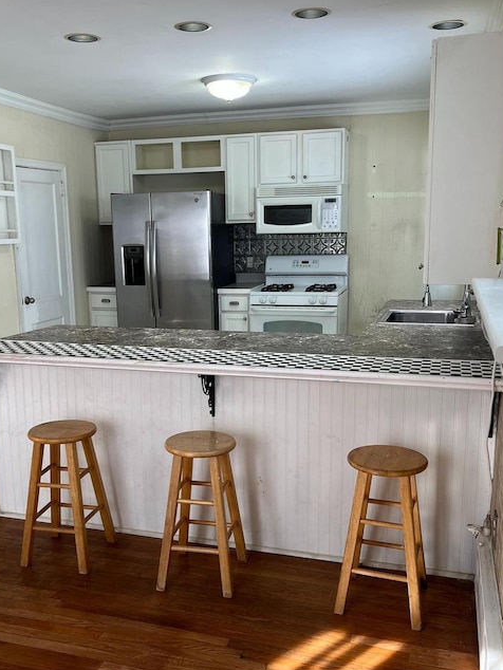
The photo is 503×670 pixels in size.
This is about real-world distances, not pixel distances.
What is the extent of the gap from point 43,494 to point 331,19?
2664 mm

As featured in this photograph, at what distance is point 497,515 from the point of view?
7.87 feet

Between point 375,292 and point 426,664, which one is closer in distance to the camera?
point 426,664

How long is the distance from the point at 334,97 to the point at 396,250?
52.2 inches

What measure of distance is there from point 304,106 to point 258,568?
4.06 metres

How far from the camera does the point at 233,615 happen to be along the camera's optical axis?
2.45 meters

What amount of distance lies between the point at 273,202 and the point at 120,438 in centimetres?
309

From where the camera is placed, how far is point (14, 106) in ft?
16.7

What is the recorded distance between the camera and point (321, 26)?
11.7 ft

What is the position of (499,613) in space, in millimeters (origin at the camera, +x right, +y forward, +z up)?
(735, 2038, -827)

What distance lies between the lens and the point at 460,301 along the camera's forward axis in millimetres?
5402

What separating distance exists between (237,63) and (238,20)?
2.89 ft

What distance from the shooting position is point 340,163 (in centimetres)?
555

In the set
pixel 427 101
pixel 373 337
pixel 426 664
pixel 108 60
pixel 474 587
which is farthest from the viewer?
pixel 427 101

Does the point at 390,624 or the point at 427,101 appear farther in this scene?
the point at 427,101

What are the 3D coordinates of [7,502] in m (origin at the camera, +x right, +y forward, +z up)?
(-1.20, 3.33, -0.83)

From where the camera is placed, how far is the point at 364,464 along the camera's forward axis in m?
2.40

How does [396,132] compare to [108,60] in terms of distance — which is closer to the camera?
[108,60]

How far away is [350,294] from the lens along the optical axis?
238 inches

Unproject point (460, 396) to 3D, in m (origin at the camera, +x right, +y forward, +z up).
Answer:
(0.79, 2.63, -0.24)

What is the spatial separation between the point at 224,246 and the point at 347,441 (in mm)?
3450

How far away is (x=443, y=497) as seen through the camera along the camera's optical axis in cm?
269

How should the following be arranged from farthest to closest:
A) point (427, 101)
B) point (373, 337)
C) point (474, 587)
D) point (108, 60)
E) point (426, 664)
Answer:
point (427, 101) > point (108, 60) > point (373, 337) > point (474, 587) > point (426, 664)
